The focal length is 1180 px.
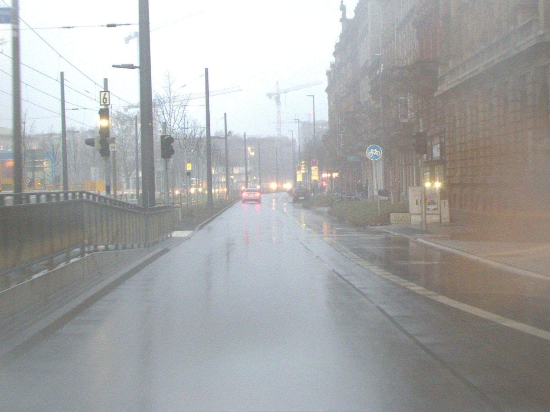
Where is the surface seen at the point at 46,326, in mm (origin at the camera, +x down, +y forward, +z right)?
(1178, 11567, -2246)

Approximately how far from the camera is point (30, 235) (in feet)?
44.3

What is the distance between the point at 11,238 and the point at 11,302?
4.06 feet

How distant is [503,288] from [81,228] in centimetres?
679

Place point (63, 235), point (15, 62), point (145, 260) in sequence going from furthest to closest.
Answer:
point (145, 260)
point (63, 235)
point (15, 62)

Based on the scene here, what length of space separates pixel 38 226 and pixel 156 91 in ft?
62.7

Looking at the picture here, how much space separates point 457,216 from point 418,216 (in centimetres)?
148

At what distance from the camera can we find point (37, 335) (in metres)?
10.9

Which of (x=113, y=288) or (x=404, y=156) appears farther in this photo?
(x=404, y=156)

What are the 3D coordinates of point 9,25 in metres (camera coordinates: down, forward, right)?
(-2.18, 14.31, -3.23)

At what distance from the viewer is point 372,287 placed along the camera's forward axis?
46.0 metres

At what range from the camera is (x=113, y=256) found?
19435 mm

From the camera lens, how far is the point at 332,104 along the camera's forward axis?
4611cm

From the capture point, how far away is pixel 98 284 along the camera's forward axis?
53.9 feet

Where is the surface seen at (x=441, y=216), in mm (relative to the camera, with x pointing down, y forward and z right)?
(402, 45159, 6383)

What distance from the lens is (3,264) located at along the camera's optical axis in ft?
39.8

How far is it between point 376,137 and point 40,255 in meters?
32.7

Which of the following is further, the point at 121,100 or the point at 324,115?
the point at 324,115

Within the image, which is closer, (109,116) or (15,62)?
(15,62)

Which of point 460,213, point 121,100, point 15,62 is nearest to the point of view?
point 15,62

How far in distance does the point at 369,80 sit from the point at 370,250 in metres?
6.56

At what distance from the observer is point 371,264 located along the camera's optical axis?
45923 millimetres

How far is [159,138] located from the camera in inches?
1209
